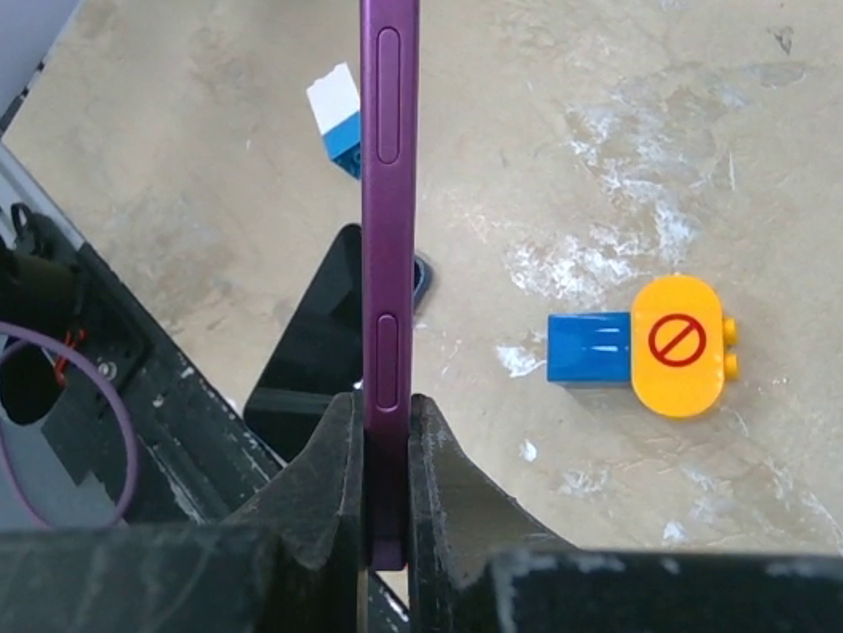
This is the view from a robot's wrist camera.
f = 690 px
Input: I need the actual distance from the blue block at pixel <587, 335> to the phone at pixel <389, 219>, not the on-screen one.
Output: around 23.6cm
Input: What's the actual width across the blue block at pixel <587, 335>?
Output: around 3.6cm
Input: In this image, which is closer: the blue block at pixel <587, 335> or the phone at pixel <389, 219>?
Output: the phone
